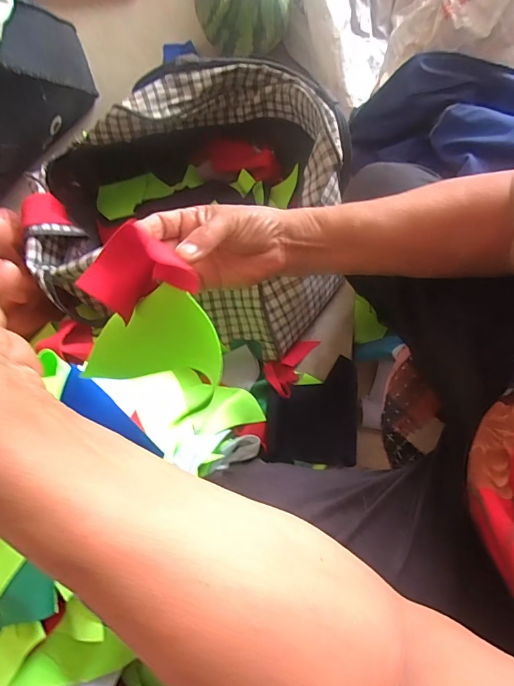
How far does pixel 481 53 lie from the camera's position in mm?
623

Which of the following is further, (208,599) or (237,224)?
(237,224)

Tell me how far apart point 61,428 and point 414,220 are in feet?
0.98

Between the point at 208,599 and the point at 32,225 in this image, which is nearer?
the point at 208,599

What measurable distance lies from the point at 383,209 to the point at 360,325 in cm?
42.3

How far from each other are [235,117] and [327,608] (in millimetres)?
673

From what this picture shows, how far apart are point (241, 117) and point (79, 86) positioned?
0.29m

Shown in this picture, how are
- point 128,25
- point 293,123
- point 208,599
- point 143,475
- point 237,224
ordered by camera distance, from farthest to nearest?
point 128,25
point 293,123
point 237,224
point 143,475
point 208,599

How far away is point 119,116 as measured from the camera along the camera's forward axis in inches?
22.80

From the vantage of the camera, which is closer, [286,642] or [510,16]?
[286,642]

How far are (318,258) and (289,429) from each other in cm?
34.3

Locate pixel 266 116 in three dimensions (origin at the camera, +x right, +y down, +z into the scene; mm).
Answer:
(14, -349, 634)

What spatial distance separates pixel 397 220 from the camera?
335 mm

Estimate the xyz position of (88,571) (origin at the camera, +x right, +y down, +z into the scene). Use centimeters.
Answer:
(-5.6, 7.5, 13.5)

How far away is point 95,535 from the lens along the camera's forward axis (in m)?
0.14

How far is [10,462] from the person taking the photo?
130 millimetres

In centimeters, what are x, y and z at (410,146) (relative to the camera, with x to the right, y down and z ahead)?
(24.5, -31.5, 65.9)

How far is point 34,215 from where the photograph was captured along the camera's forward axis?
573 mm

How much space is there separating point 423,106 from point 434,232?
1.380 feet

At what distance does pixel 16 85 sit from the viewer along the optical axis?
0.57 meters

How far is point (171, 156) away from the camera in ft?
2.92

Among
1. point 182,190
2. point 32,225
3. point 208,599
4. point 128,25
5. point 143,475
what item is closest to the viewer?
point 208,599

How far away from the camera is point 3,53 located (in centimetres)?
53.7
